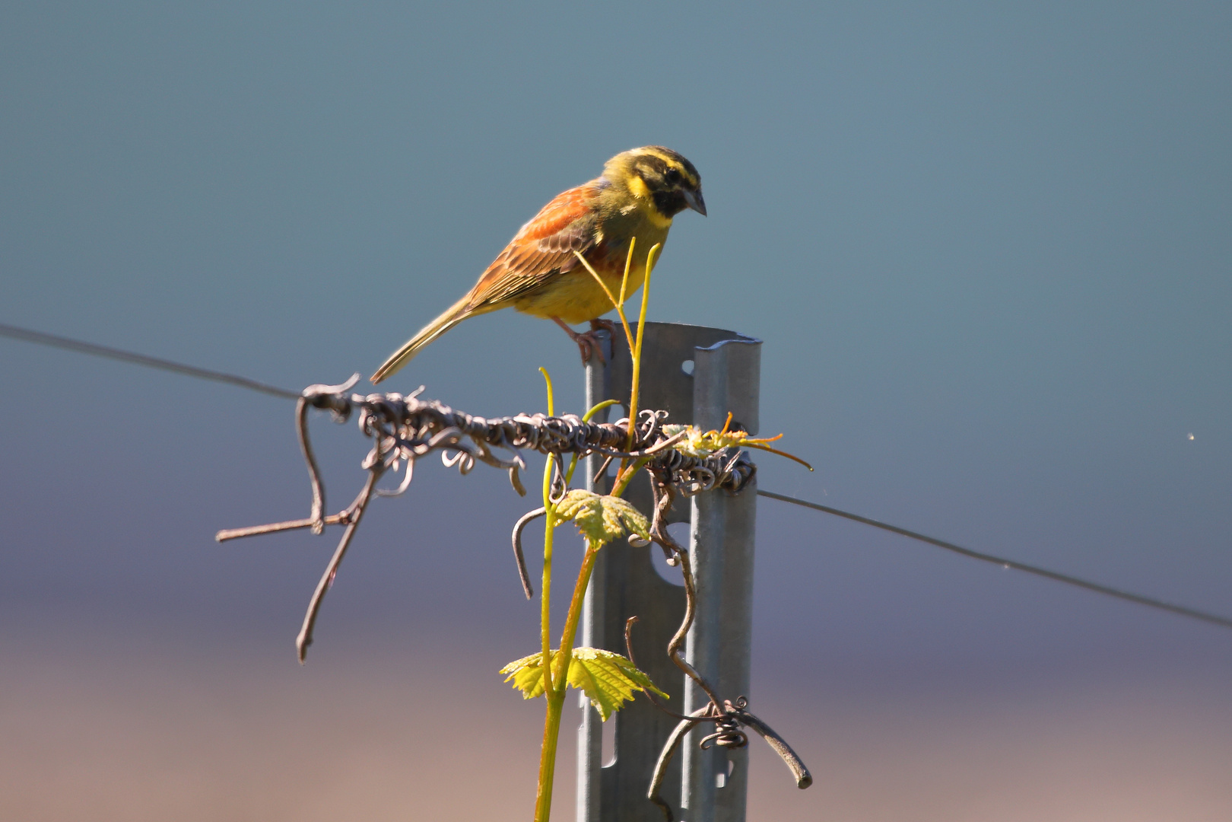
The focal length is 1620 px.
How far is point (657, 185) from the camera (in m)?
0.586
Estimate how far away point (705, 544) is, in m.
0.404
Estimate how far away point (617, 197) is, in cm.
58.6
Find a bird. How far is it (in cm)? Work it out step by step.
Location: (583, 232)
Edge pixels: (373, 382), (693, 168)
Size in pixels = sqrt((693 - 373)**2 + (382 - 168)**2) = 385 px
True size ~ 13.8 cm
Distance = focal length * true size / size in pixels = 1620 * 13.8 / 385 = 58.1 cm
